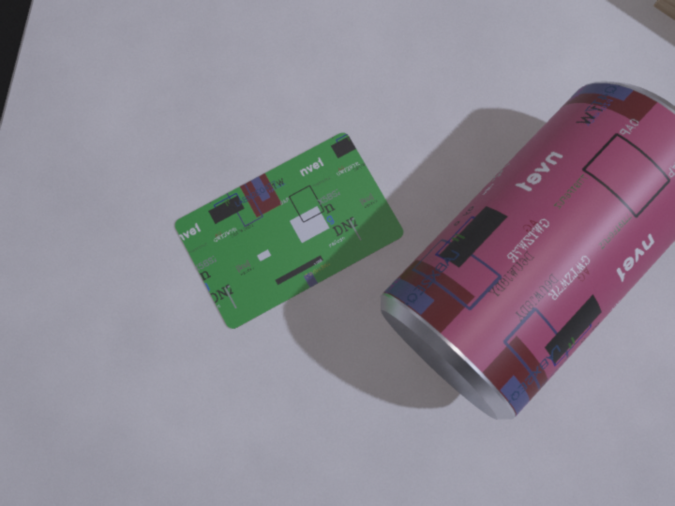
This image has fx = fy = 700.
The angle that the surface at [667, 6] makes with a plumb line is 0 degrees.
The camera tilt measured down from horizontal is 81 degrees.
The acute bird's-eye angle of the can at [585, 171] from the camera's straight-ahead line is 45 degrees.
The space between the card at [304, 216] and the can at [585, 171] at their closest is 2.2 cm.
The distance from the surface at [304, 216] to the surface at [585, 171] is 11.9 cm.
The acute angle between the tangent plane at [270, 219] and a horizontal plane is 0 degrees.
